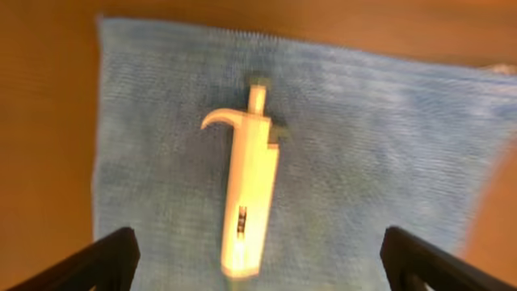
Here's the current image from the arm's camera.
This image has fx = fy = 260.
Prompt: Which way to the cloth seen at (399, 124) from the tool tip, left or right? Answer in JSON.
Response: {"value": "right"}

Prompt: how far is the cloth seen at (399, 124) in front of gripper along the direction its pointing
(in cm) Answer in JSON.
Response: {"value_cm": 11.8}

